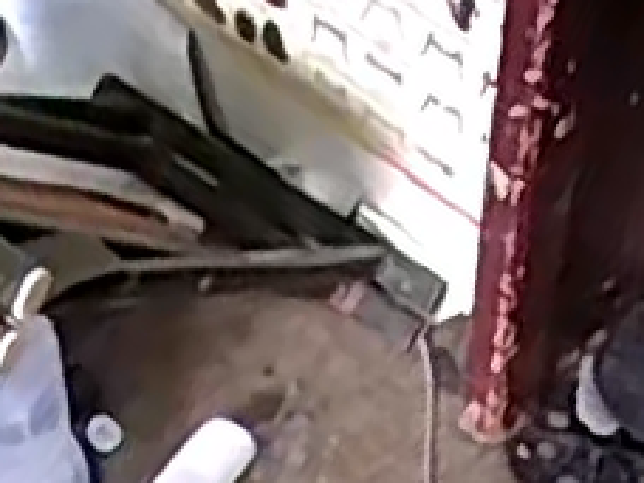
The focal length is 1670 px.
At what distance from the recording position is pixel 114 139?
1153mm

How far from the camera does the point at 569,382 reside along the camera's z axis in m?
1.085

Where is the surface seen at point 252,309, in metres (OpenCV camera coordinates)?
(-0.045, 0.044, 1.078)

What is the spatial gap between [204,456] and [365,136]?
23.4cm

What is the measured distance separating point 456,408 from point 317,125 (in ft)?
0.691

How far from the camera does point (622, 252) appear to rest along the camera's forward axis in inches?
43.71

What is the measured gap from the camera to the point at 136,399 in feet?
3.580

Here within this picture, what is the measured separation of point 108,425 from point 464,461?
0.733 feet

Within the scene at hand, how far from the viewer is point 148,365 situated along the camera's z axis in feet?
3.536

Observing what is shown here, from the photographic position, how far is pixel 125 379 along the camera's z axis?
1085 mm

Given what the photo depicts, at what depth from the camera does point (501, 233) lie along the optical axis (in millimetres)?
921

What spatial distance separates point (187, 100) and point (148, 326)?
207 millimetres

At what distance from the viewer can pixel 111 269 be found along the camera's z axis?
0.833 metres

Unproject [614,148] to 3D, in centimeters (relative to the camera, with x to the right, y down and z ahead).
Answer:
(17.5, -5.6, 99.7)

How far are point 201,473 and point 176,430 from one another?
3.92 inches

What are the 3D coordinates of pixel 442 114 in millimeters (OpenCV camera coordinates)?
(72, -77, 1007)

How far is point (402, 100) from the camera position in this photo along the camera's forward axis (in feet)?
3.386

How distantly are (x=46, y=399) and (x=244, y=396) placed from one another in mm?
213
